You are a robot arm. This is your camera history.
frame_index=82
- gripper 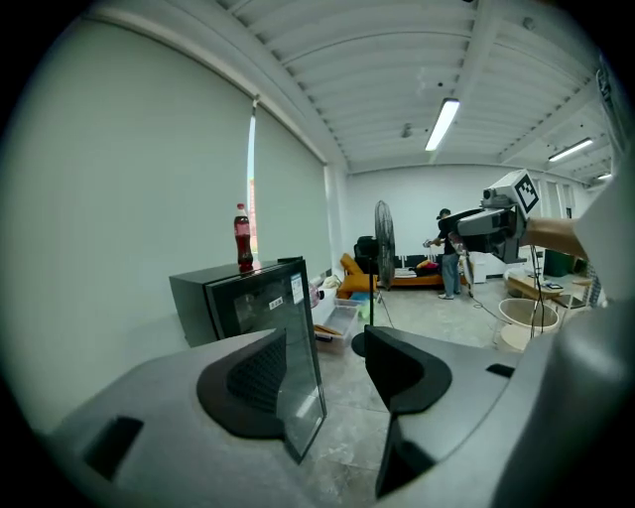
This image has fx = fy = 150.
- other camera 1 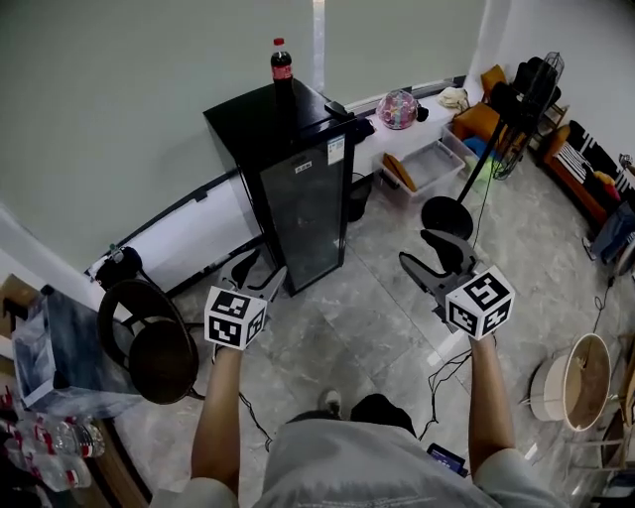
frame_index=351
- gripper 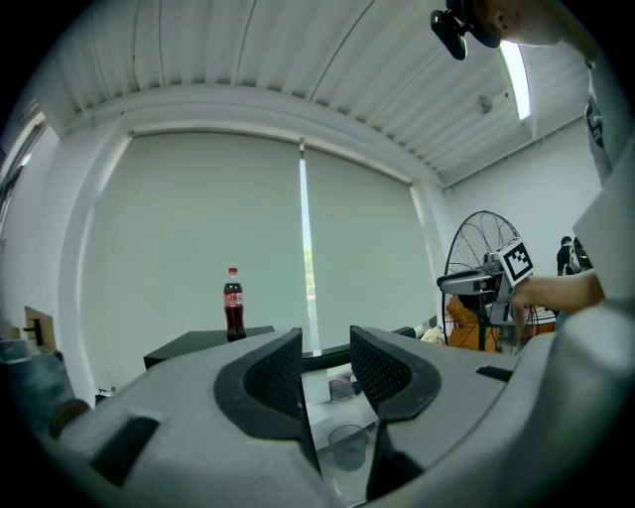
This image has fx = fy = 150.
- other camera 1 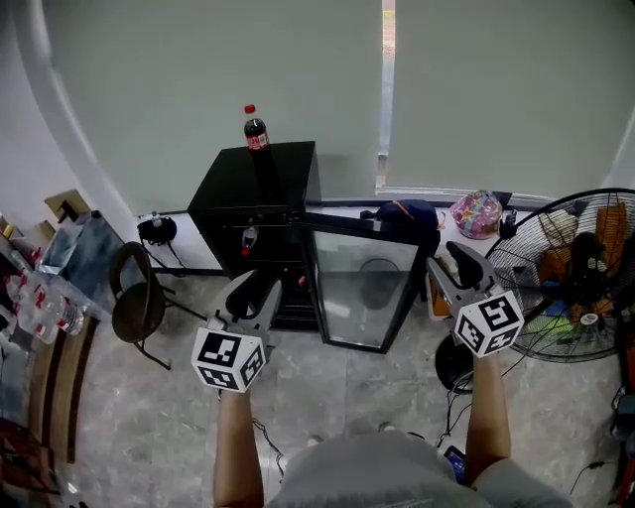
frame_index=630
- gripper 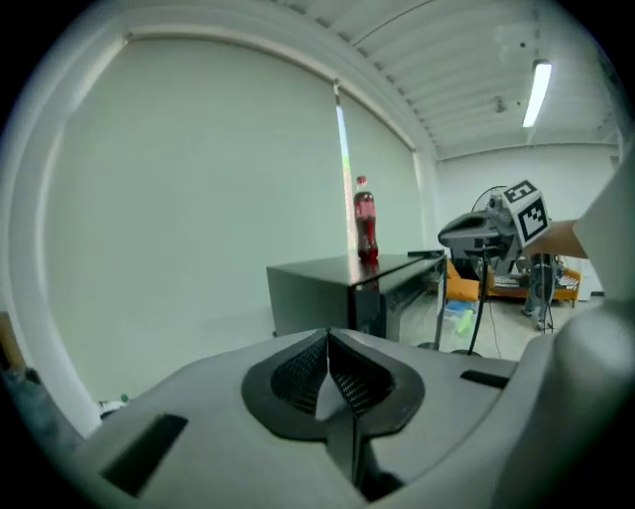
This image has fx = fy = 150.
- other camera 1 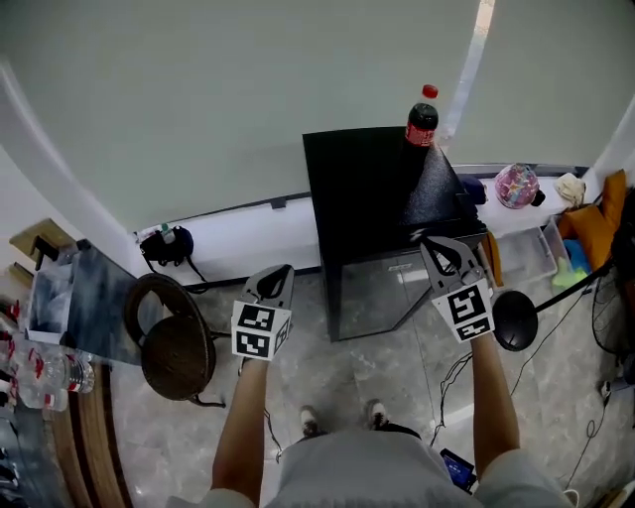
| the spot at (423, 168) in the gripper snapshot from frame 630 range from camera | 1.93 meters. |
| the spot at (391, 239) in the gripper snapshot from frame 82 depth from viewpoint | 1.23 meters. |
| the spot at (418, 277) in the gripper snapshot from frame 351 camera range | 1.61 meters. |
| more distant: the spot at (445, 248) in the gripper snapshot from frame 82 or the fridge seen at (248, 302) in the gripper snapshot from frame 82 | The spot at (445, 248) in the gripper snapshot from frame 82. |
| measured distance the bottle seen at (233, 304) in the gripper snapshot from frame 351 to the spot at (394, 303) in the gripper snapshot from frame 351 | 1.38 meters. |
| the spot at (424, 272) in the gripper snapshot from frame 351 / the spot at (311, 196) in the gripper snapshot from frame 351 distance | 1.62 meters. |
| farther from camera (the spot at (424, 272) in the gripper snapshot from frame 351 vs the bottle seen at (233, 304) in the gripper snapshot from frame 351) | The spot at (424, 272) in the gripper snapshot from frame 351. |
